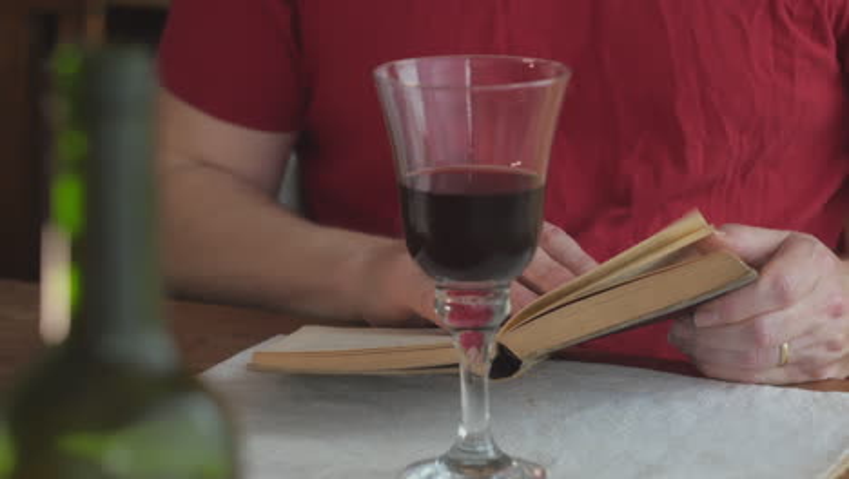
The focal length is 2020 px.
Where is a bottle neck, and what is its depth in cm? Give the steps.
Location: (115, 213)
Edges: (104, 53), (122, 361)
Apparent size = sqrt((122 - 104)**2 + (361 - 53)**2) = 309 px
Physical size ~ 8.7 cm
Depth = focal length * physical size / apparent size = 2020 * 8.7 / 309 = 56.9 cm
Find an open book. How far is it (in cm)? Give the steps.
Location: (537, 322)
Edges: (251, 365), (744, 263)
Apparent size = sqrt((744 - 251)**2 + (365 - 263)**2) = 503 px
Physical size ~ 22.6 cm
Depth = focal length * physical size / apparent size = 2020 * 22.6 / 503 = 90.8 cm
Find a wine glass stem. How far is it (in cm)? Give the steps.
Location: (474, 367)
Edges: (474, 291), (478, 463)
Apparent size = sqrt((478 - 474)**2 + (463 - 291)**2) = 172 px
Physical size ~ 7.2 cm
Depth = focal length * physical size / apparent size = 2020 * 7.2 / 172 = 84.6 cm
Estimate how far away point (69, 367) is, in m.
0.58
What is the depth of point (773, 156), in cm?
120.6
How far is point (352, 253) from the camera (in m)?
1.14
